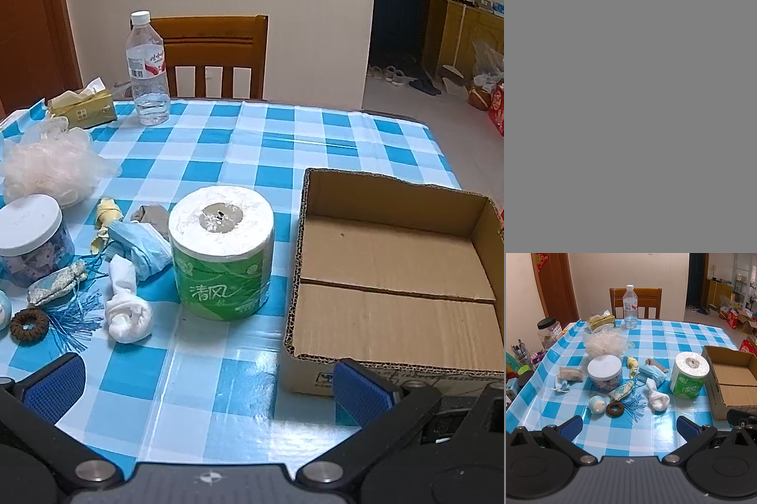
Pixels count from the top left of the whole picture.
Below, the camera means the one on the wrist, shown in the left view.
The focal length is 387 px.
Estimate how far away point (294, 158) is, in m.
0.588
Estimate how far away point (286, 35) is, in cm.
181.7
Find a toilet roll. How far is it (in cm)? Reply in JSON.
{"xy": [221, 259], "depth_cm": 32.0}
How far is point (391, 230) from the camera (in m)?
0.447
